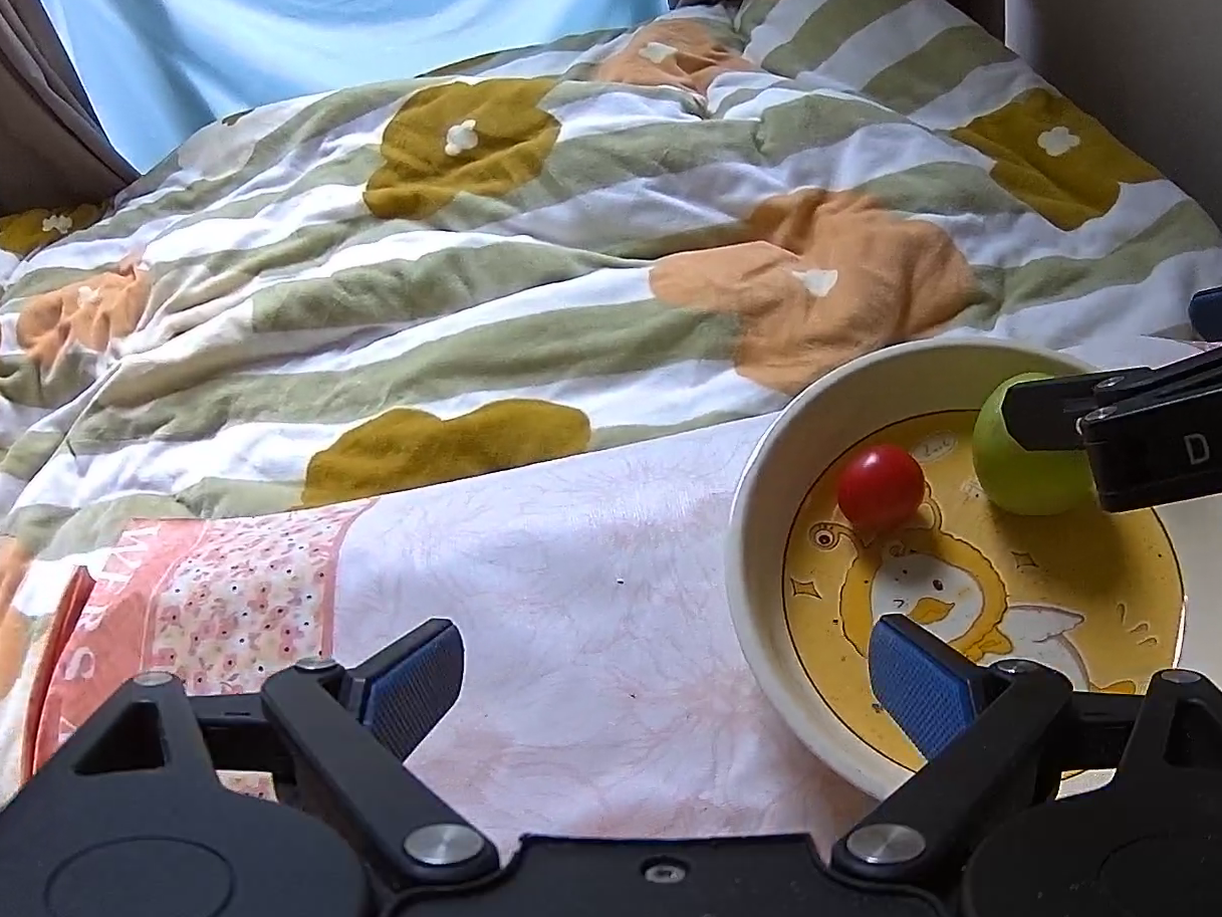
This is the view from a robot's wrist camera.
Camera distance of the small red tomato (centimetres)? Approximately 26.4 centimetres
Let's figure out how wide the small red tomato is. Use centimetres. Approximately 3.3 centimetres
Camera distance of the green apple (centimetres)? Approximately 25.2 centimetres
